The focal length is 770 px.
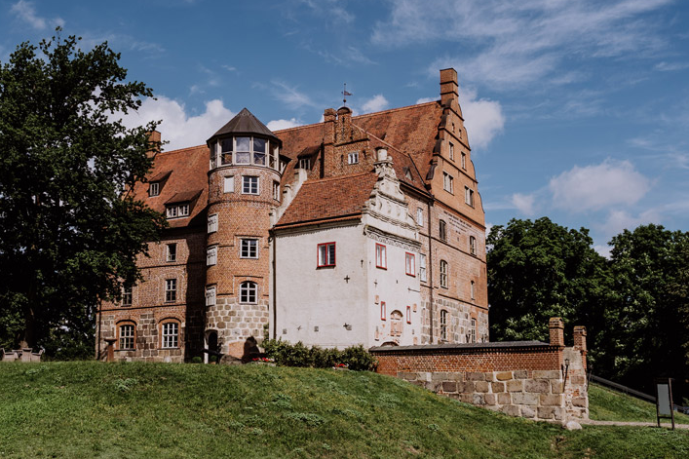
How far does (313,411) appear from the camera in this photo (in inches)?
978

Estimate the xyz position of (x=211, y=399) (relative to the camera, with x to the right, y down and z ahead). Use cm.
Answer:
(-423, 542, 2423)

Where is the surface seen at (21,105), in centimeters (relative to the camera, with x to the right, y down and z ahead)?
(-1424, -549, 3277)

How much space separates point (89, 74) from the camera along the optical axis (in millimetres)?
35098

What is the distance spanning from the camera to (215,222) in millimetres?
40358

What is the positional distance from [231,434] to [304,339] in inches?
648

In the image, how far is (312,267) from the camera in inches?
1527

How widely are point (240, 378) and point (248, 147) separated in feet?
56.8

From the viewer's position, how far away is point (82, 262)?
32591 millimetres

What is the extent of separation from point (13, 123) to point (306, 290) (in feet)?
52.7

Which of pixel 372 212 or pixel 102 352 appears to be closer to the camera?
pixel 372 212

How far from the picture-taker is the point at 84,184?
32663 millimetres

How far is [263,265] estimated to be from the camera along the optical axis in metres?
40.0

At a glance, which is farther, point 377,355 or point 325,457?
point 377,355

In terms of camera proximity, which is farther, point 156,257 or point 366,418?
point 156,257

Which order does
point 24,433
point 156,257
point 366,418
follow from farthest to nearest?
point 156,257, point 366,418, point 24,433

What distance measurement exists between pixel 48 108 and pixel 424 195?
21.2 metres

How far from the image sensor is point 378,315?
37312 millimetres

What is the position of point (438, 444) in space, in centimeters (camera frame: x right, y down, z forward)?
(298, 698, 2541)

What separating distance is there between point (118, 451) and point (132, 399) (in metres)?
4.28

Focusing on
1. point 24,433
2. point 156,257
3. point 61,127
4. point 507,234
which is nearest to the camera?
point 24,433

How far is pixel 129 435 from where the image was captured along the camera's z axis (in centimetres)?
2013

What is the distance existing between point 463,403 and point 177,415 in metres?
13.8
